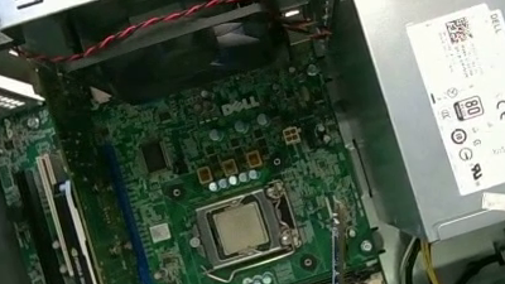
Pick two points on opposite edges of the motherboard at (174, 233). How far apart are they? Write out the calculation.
Real size ≈ 24.1 cm
Edge pixels: (27, 270), (356, 189)
Size in pixels = √((356 - 27)² + (270 - 189)²) = 339 px
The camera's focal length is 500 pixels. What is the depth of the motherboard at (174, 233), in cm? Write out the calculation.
Depth = focal length × real size / size in pixels = 500 × 24.1 / 339 = 35.5 cm
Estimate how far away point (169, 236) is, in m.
0.355
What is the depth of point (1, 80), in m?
0.295
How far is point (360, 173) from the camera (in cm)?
36.1
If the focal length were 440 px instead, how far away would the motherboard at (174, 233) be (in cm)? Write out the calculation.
Depth = focal length × real size / size in pixels = 440 × 24.1 / 339 = 31.3 cm
